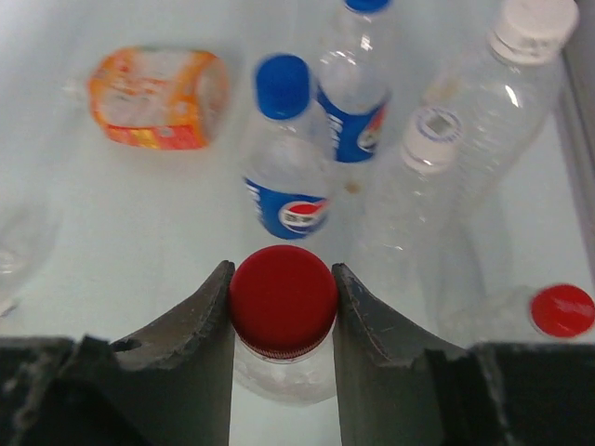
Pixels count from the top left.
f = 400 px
**Question:** How far away does the spot at pixel 35,213 sit from the point where this was shot? I need it in mm.
**Answer:** roughly 424 mm

**Question:** how far away is the spot at pixel 351,338 from the camera in this shot
I need it in mm.
**Answer:** roughly 90 mm

**Question:** Is the spot at pixel 308,75 nearer the camera than the spot at pixel 195,281, or is it the reverse?
**Answer:** the spot at pixel 308,75

**Question:** Am I right that the spot at pixel 503,327 is closer to the camera than the spot at pixel 146,314, or not? (Y/N)
**Answer:** Y

**Question:** Estimate how far from the lens the spot at pixel 76,320 is. I need it in mm.
**Answer:** roughly 377 mm

**Question:** The spot at pixel 308,75 is how far from the spot at pixel 76,320? I need it in mm.
**Answer:** roughly 325 mm

**Question:** In three-dimensional space, how far apart are the spot at pixel 503,327 and the spot at pixel 351,338? I need it in mm.
**Answer:** roughly 226 mm

